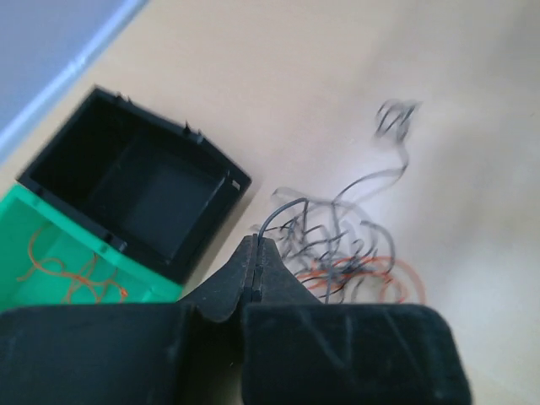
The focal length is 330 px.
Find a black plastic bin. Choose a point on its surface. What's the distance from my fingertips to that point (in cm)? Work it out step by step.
Where the fingertips would meet: at (259, 243), depth ~ 14.9 cm
Black plastic bin: at (139, 179), depth ~ 37.4 cm
Ahead = object depth - fingertip depth = 37.4 - 14.9 = 22.5 cm
Right of the fingertips ~ -14.5 cm
Down from the fingertips ~ -4.8 cm
Distance = sqrt(ahead**2 + right**2 + down**2) = sqrt(22.5**2 + (-14.5)**2 + (-4.8)**2) = 27.2 cm
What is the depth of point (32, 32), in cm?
40.8
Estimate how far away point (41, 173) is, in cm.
31.1
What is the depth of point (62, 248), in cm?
35.8
